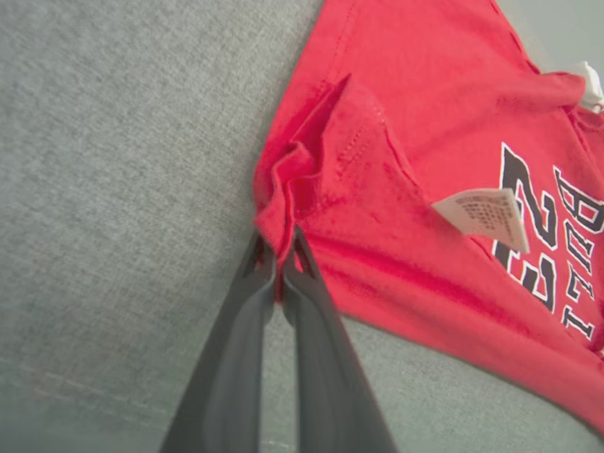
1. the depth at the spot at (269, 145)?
Roughly 4.1 inches.
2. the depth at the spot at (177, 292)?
Roughly 3.6 inches.
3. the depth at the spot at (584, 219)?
Roughly 10.4 inches.
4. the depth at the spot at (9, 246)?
Roughly 2.7 inches.
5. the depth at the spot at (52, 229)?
Roughly 2.9 inches.
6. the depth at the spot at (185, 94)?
Roughly 3.5 inches.
